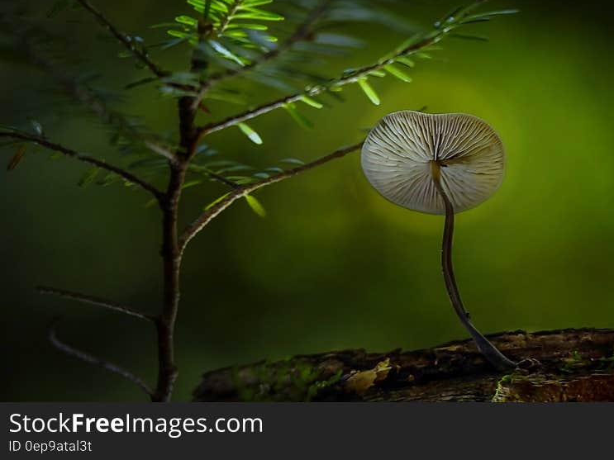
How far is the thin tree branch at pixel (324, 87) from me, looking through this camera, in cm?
14.0 cm
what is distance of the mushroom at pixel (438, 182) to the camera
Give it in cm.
18.0 cm
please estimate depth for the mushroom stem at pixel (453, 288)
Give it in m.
0.169 m
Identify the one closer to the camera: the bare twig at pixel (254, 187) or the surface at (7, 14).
the surface at (7, 14)
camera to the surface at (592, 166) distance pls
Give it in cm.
23.6 cm
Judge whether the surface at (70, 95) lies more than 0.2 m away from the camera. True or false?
false
